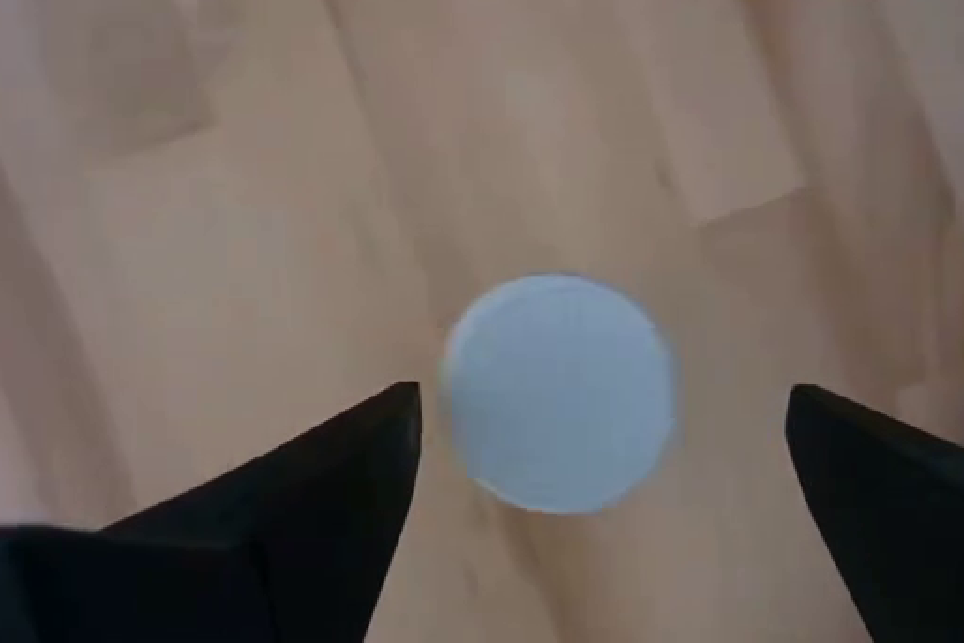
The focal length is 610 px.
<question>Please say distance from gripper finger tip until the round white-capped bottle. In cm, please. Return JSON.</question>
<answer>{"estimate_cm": 1.1}</answer>
